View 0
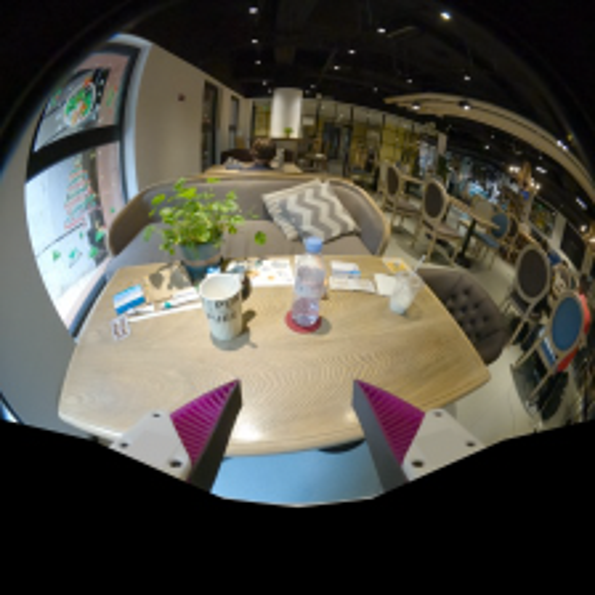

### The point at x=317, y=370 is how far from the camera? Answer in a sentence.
The camera sees the point at x=317, y=370 at a depth of 475 millimetres.

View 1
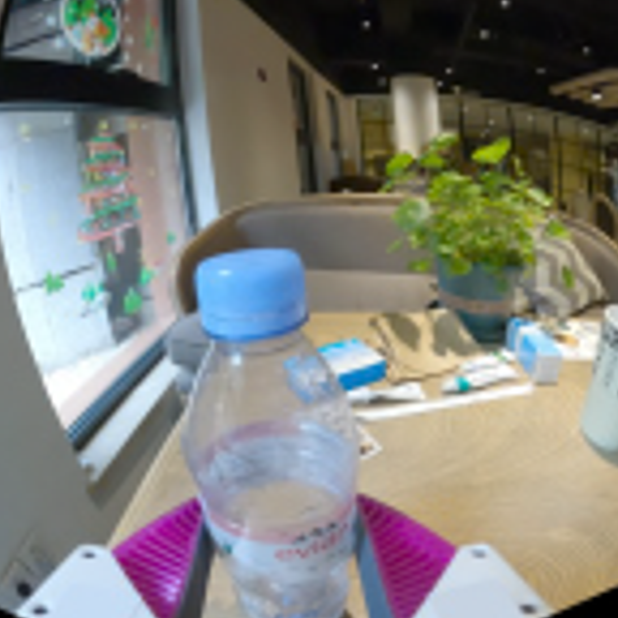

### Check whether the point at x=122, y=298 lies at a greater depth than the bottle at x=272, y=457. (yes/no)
yes

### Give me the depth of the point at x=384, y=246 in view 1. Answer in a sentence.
The point at x=384, y=246 in view 1 sits 1526 millimetres from the camera.

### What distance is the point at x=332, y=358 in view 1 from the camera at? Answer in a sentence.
Measured from the camera, the point at x=332, y=358 in view 1 is 438 millimetres away.

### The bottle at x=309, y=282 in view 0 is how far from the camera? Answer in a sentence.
From where the picture was taken, the bottle at x=309, y=282 in view 0 is about 484 millimetres away.

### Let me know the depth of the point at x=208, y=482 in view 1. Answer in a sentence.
Looking through the camera, the point at x=208, y=482 in view 1 is about 94 millimetres away.

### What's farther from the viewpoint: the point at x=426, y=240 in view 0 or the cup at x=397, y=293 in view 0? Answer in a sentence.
Comparing the point at x=426, y=240 in view 0 with the cup at x=397, y=293 in view 0, the object at greater depth is the point at x=426, y=240 in view 0.

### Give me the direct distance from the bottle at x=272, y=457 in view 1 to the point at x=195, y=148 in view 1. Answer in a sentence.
The real-world distance between the bottle at x=272, y=457 in view 1 and the point at x=195, y=148 in view 1 is approximately 1832 millimetres.

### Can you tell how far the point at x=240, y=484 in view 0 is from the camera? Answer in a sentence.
The distance between the camera and the point at x=240, y=484 in view 0 comes out to 756 millimetres.

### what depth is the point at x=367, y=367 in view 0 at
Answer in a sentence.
The point at x=367, y=367 in view 0 sits 486 millimetres from the camera.

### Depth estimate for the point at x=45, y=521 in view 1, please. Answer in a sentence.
Looking through the camera, the point at x=45, y=521 in view 1 is about 568 millimetres away.

